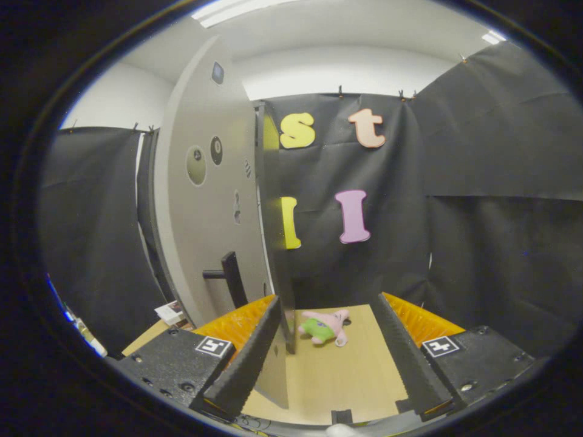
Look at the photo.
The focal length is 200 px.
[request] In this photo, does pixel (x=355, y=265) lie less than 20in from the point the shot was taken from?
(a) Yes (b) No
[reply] b
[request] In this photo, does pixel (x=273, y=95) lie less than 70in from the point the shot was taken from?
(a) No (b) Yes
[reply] b
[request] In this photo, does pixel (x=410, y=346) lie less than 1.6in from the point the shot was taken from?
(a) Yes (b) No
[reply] b
